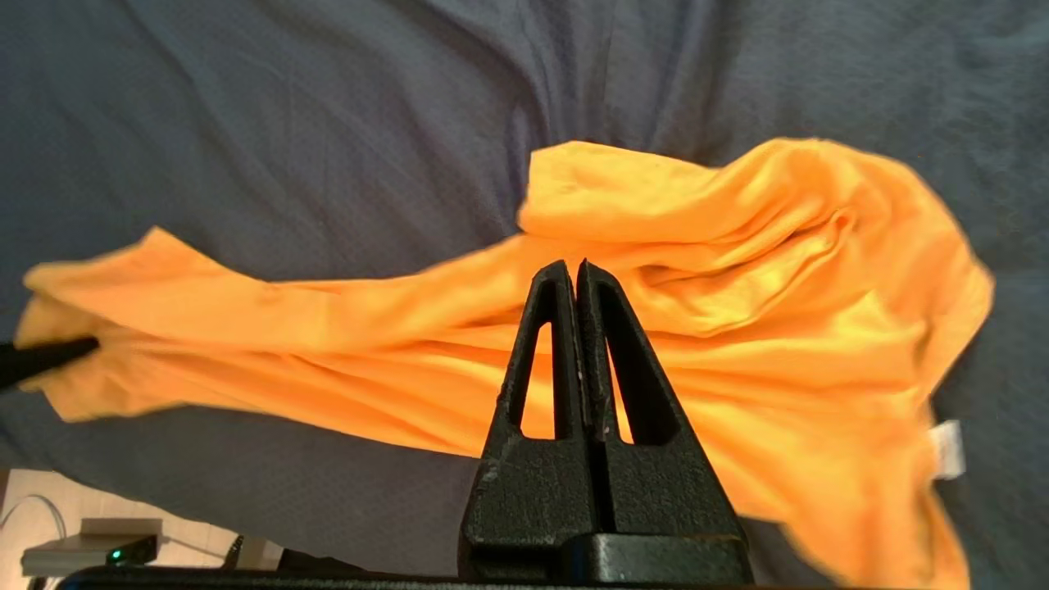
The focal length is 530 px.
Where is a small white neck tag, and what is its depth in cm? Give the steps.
Pixel: (947, 448)
Endpoints: (944, 421), (950, 479)
Size in pixels = √((950 - 944)² + (479 - 421)²) = 58 px
Real size ≈ 2.9 cm
Depth = focal length × real size / size in pixels = 530 × 2.9 / 58 = 26.5 cm
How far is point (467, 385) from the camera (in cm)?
31.2
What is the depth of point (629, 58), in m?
0.322
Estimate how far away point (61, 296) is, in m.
0.354
